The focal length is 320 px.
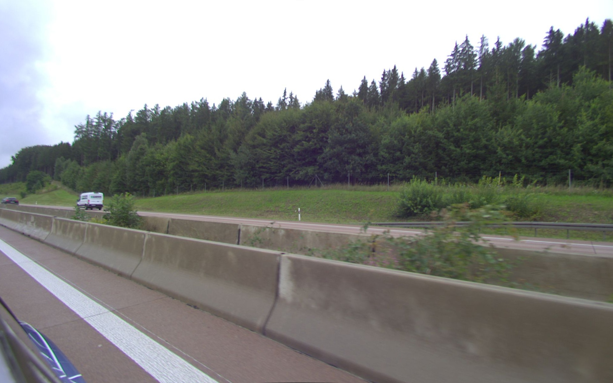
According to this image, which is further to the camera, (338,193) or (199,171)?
(199,171)

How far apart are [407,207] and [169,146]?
64921 mm

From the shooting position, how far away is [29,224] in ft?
41.1

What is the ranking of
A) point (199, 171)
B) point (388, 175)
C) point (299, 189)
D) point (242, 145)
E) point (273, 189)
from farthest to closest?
point (199, 171)
point (242, 145)
point (273, 189)
point (299, 189)
point (388, 175)

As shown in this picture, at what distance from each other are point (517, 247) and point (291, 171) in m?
35.8

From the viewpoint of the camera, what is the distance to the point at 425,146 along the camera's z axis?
35499mm

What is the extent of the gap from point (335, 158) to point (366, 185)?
5368mm

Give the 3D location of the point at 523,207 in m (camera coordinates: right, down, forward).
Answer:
(14.91, 1.15, 21.46)

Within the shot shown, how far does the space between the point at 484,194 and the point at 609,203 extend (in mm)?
6828

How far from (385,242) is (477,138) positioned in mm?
27041

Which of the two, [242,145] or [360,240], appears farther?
[242,145]

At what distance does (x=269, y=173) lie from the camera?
1959 inches

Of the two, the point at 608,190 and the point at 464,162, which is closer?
the point at 608,190

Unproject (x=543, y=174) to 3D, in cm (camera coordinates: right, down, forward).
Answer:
(2165, -140, 2857)

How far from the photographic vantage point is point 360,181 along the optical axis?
41098 millimetres

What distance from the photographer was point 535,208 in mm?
21104

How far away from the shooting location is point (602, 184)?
24481 millimetres

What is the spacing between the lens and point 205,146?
62.3 m

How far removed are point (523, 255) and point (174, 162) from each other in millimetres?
67780

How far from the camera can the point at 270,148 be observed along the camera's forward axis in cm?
4859

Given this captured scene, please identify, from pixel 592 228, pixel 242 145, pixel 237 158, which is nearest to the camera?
pixel 592 228

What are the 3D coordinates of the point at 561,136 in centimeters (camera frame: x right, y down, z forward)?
(2216, -450, 2722)

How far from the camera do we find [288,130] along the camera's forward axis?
4595 centimetres
